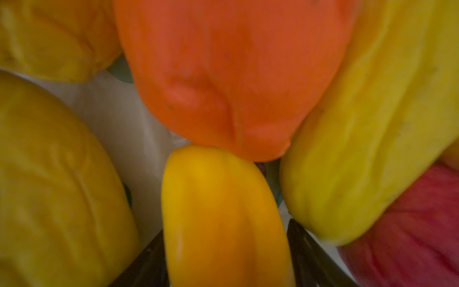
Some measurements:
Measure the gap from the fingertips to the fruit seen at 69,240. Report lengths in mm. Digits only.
70
